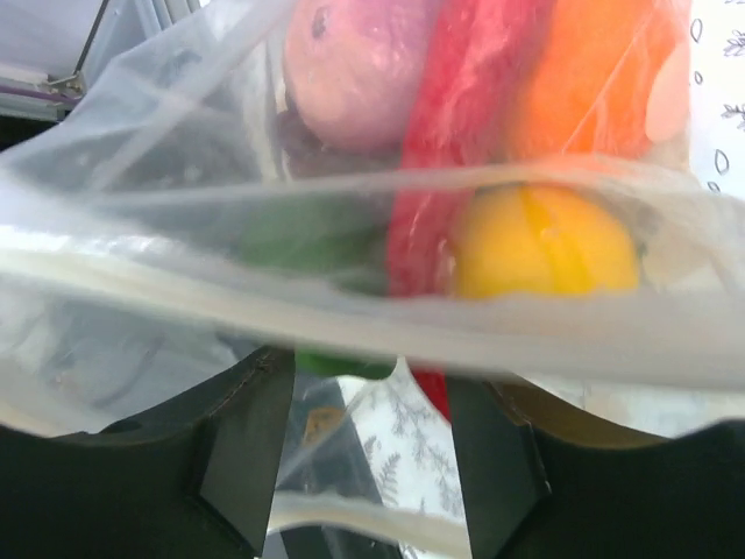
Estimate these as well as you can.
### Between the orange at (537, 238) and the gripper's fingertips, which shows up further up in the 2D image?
The orange at (537, 238).

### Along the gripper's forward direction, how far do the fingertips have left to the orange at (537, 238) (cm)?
2.5 cm.

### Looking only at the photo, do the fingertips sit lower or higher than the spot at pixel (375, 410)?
Higher.

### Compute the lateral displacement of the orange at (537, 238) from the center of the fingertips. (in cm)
Right: 5.4 cm.

